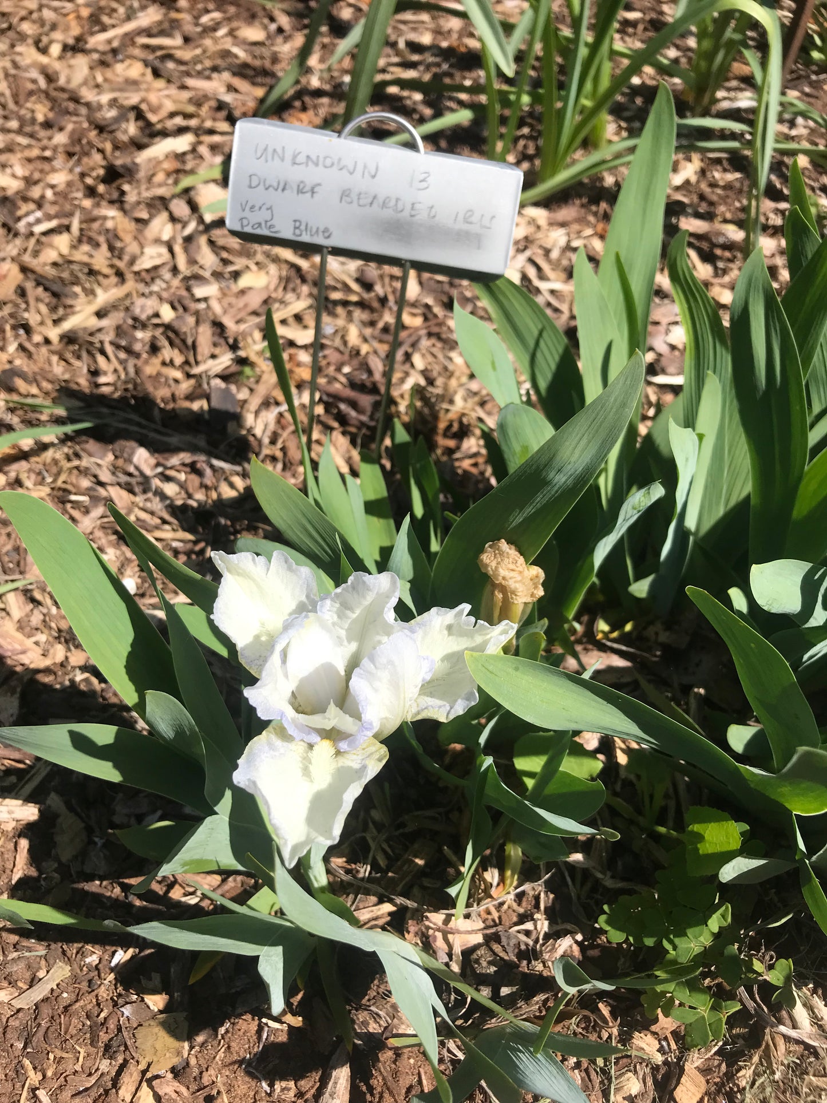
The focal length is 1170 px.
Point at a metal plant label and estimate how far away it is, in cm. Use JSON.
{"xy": [372, 198], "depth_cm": 38.0}
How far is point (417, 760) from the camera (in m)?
0.409
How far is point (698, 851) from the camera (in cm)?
34.9
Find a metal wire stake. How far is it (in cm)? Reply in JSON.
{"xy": [316, 343], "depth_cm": 41.5}
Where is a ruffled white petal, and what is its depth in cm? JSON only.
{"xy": [305, 786], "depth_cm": 29.8}
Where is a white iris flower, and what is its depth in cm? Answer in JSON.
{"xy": [334, 684], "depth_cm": 31.9}
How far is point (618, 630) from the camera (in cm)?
44.8
